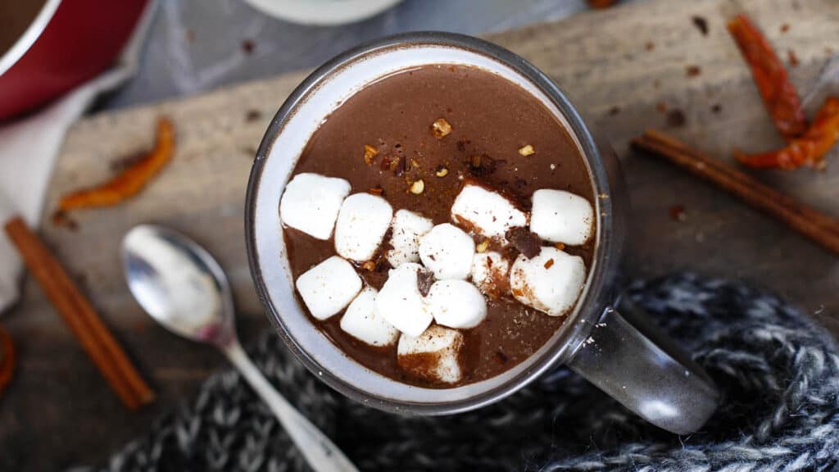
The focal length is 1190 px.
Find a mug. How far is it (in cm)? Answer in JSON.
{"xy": [584, 328], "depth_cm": 27.1}
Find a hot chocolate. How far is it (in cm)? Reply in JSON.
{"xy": [441, 226], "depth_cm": 28.5}
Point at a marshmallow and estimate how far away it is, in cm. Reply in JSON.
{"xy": [548, 280], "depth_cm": 27.8}
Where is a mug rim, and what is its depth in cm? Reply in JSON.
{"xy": [600, 253], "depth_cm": 27.2}
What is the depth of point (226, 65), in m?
0.398
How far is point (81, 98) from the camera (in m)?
0.386
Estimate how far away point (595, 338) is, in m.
0.274
